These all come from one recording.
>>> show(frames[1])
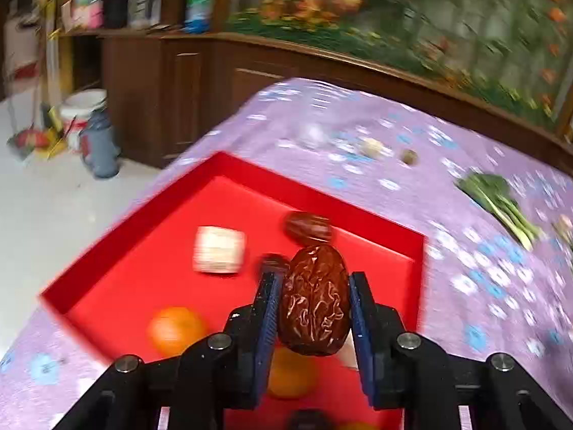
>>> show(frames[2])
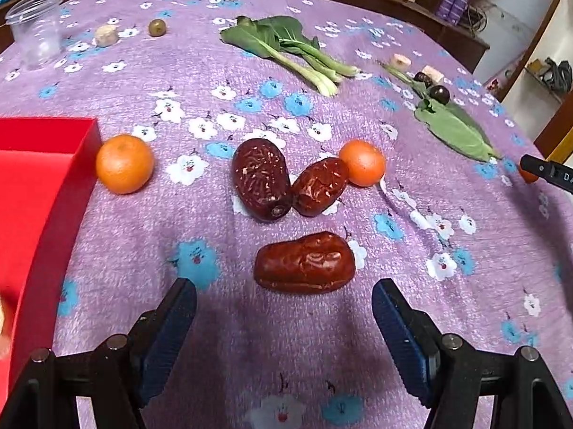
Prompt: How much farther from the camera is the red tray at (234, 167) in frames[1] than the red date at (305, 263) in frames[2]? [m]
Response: 0.190 metres

